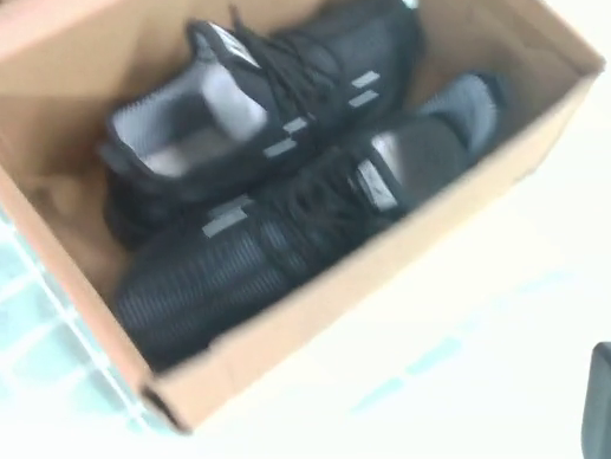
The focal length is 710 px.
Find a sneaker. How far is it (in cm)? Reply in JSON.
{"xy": [255, 105], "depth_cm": 40.8}
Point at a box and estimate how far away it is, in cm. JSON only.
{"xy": [93, 37], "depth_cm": 42.5}
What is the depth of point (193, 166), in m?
0.416
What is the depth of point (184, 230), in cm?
42.3
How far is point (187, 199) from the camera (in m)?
0.429
